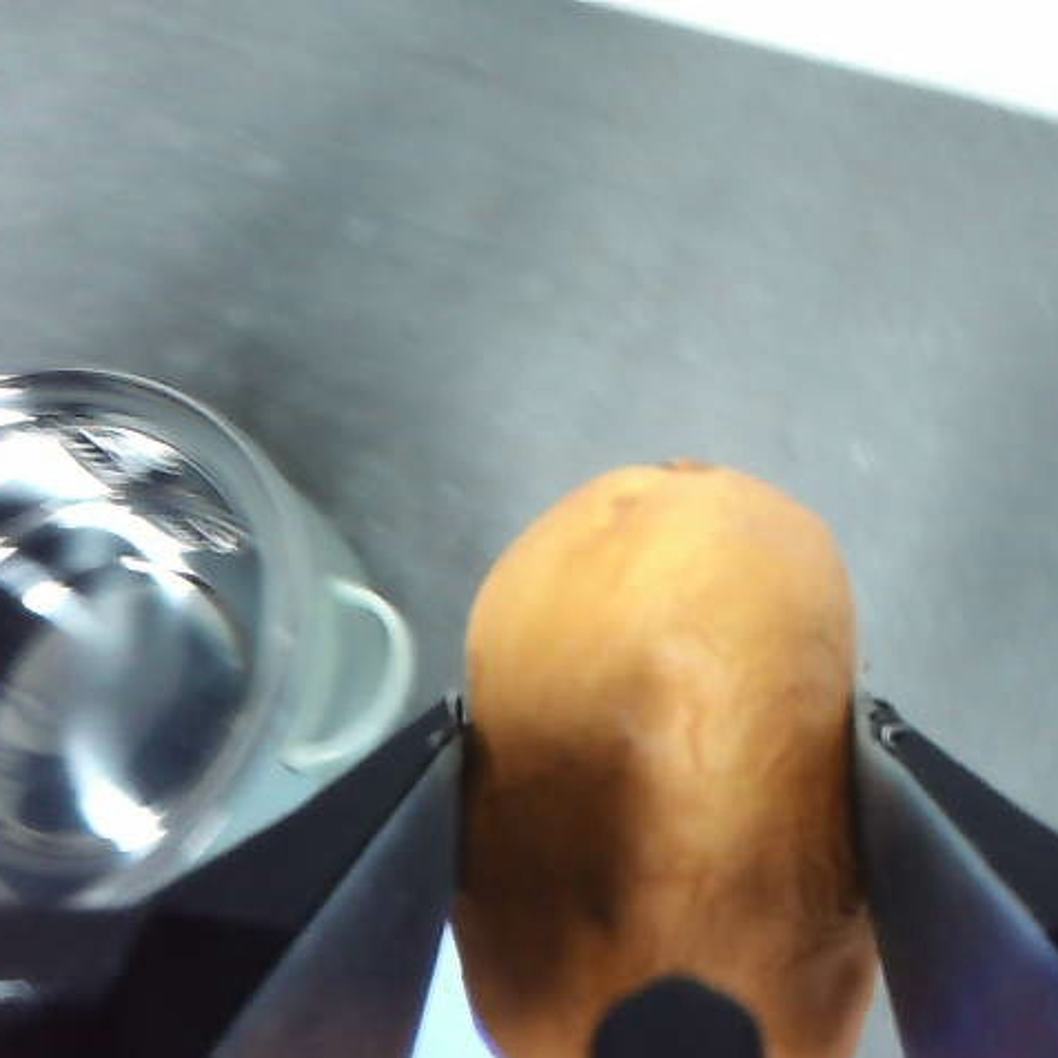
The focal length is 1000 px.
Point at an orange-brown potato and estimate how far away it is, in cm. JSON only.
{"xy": [659, 642], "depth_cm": 10.5}
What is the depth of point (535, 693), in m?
0.109
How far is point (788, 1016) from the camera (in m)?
0.105
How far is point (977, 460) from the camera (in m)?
0.502
